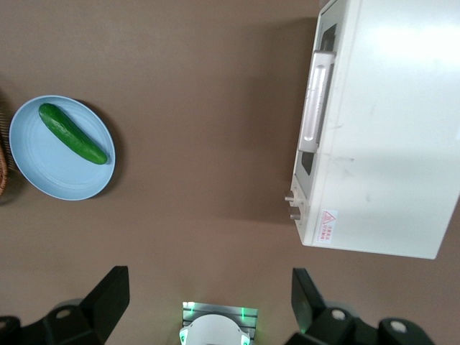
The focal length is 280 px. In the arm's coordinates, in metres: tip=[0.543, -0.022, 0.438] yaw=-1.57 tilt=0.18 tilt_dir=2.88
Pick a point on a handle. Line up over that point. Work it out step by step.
Handle: at (323, 59)
Where the gripper would land: (239, 135)
Error right in the image ≈ 0.116 m
Error up in the image ≈ 0.129 m
Image right, in the arm's axes = (cos(yaw), sin(yaw)) = (cos(-1.57), sin(-1.57)) = (0.001, -1.000)
Image up, in the arm's axes = (-sin(yaw), cos(yaw)) = (1.000, 0.001)
Move = error right × image right + error up × image up = 0.116 × (0.001, -1.000) + 0.129 × (1.000, 0.001) = (0.129, -0.116) m
Goal = tip + move = (0.543, -0.022) + (0.129, -0.116) = (0.672, -0.138) m
Distance to move = √(0.129² + (-0.116)²) = 0.173 m
Lined up to begin with (within 0.02 m)? 0.173 ≥ 0.02, so no
